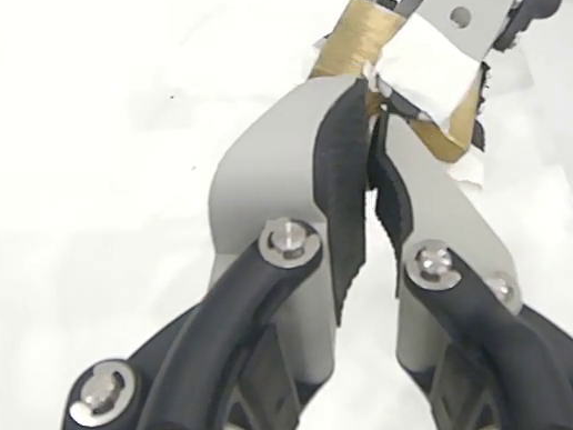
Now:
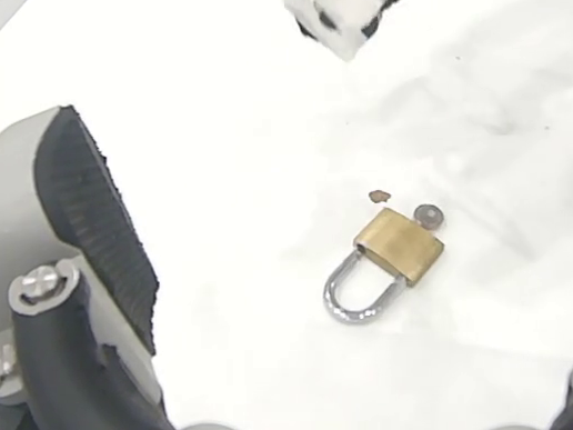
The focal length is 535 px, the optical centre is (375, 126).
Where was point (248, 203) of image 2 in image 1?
[30, 288]
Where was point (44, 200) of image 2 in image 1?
moved
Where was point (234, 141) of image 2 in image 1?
[25, 176]
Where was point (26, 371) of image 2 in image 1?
on the gripper
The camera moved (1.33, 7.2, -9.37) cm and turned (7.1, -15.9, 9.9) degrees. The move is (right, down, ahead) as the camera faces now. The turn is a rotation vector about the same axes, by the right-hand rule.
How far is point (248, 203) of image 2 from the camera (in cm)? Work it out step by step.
Same point in image 1: (30, 288)
Lens distortion: too large to triangulate
Depth by eye: about 34.5 cm
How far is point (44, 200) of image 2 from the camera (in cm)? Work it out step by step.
Same point in image 1: it moved, so can't triangulate
Depth by eye: about 8.7 cm
